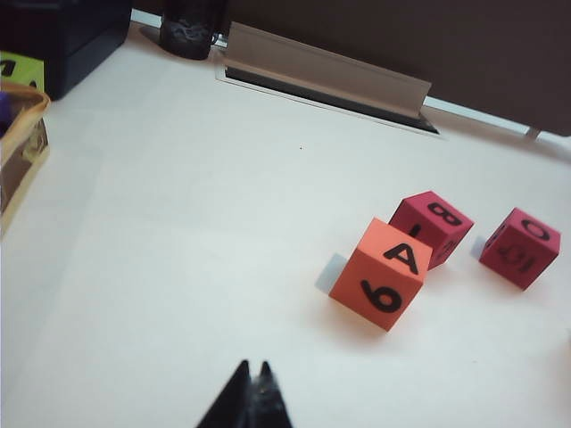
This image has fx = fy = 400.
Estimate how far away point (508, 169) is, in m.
0.672
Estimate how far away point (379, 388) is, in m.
0.257
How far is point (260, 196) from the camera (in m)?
0.381
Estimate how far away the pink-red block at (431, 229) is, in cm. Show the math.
Real size: about 6.3 cm
Edge pixels: (399, 205), (454, 247)
Size in pixels = sqrt((454 - 399)^2 + (247 - 205)^2) = 69 px
Depth = focal length * real size / size in pixels = 400 * 6.3 / 69 = 36.5 cm
